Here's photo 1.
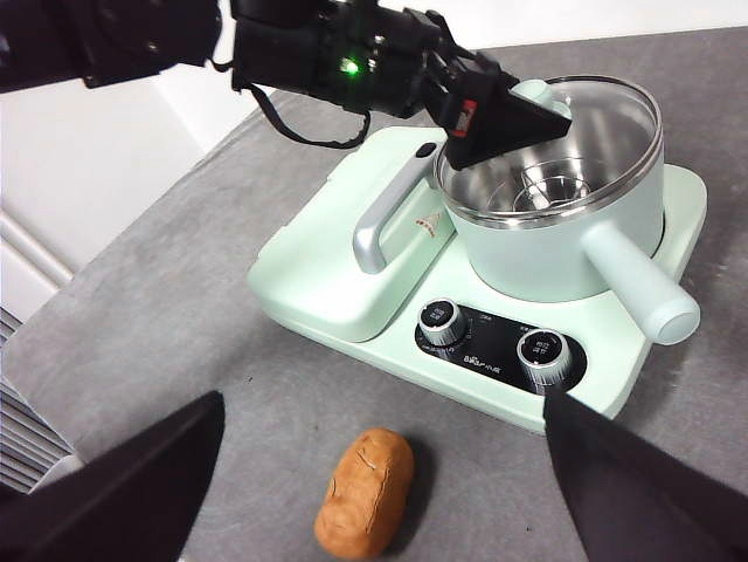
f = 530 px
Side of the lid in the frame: right.
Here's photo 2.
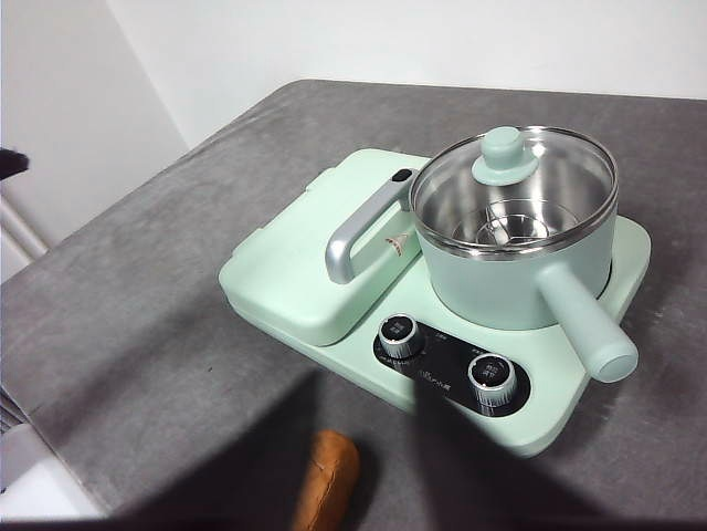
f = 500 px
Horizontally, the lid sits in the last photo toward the right.
